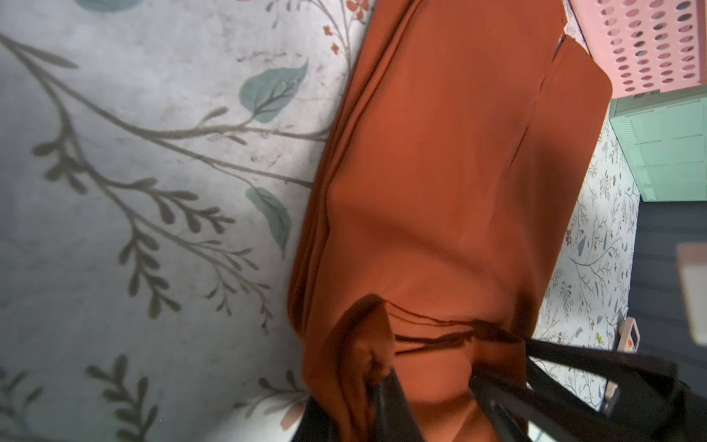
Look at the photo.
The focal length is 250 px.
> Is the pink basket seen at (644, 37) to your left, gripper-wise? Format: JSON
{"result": false}
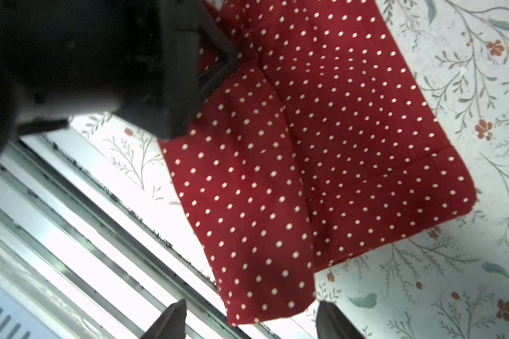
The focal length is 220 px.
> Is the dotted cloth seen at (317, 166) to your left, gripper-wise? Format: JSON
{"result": false}
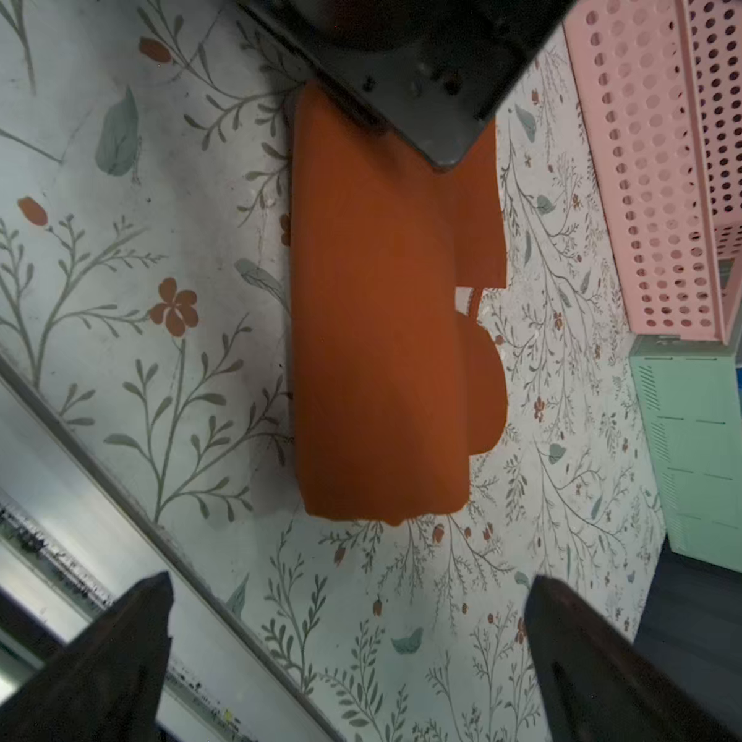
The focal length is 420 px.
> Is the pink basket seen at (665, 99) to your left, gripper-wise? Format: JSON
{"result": false}
